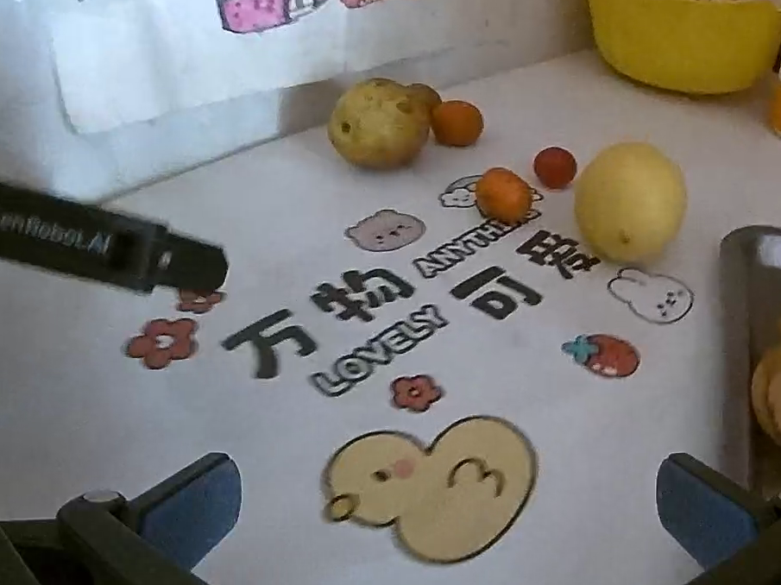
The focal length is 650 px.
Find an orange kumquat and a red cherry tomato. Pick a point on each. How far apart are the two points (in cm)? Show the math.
Orange kumquat: at (504, 191), depth: about 32.3 cm
Red cherry tomato: at (555, 166), depth: about 36.3 cm
Difference in the image plane: about 4.0 cm
Depth difference = 36.3 - 32.3 = 4.0 cm
Total distance = sqrt(difference in the image plane^2 + depth difference^2) = sqrt(4.0^2 + 4.0^2) = 5.7 cm
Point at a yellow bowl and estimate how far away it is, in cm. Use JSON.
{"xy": [683, 47], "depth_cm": 46.5}
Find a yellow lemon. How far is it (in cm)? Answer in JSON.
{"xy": [630, 201], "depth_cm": 28.3}
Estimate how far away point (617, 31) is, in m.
0.495
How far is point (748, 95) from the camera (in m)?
0.548
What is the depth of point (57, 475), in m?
0.191
